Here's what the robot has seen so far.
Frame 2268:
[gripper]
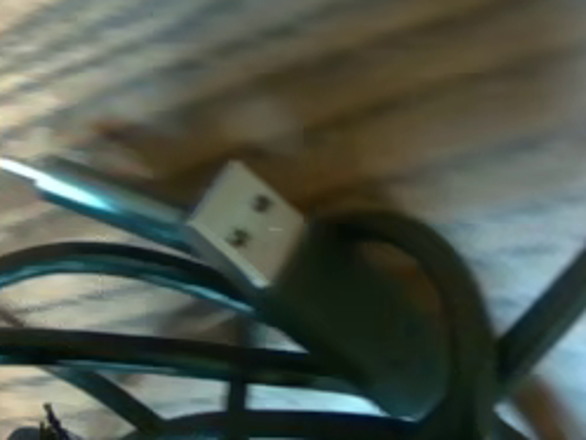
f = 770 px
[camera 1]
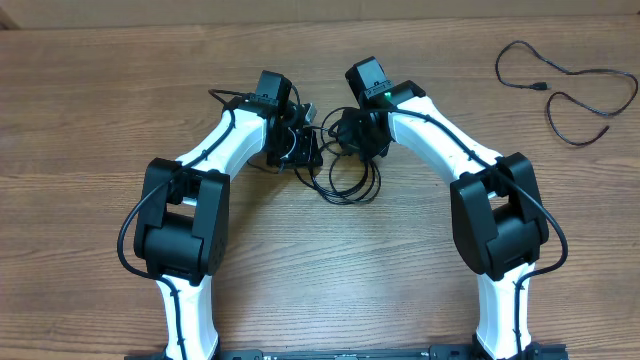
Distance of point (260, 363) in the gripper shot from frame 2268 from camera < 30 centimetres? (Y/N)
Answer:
Y
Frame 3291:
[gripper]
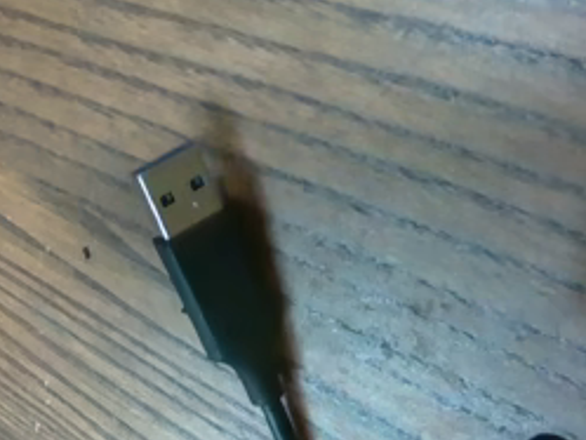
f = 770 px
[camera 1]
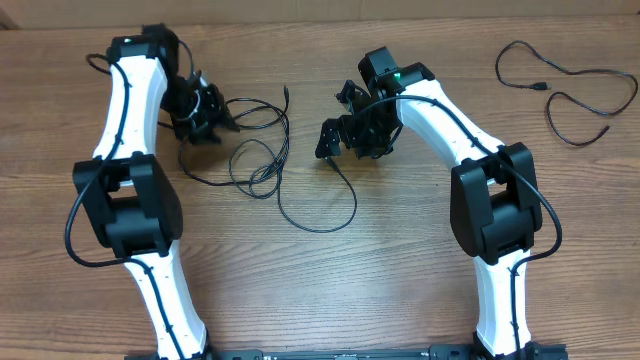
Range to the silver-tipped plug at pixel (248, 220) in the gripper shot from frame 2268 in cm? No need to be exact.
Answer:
around 11 centimetres
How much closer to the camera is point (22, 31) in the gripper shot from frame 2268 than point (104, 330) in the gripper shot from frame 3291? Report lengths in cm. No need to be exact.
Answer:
5 centimetres
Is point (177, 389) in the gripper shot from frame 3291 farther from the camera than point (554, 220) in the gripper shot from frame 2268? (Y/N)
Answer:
Y
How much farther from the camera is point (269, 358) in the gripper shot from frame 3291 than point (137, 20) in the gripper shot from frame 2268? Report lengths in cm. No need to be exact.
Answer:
3 centimetres
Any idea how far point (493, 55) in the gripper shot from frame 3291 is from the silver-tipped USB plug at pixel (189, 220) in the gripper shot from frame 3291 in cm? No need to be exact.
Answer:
around 5 centimetres
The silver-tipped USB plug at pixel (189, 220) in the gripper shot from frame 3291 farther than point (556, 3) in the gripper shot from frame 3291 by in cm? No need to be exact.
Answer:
around 2 centimetres
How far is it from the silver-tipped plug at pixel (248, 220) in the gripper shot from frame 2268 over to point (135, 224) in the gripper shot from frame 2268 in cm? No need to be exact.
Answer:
around 2 centimetres
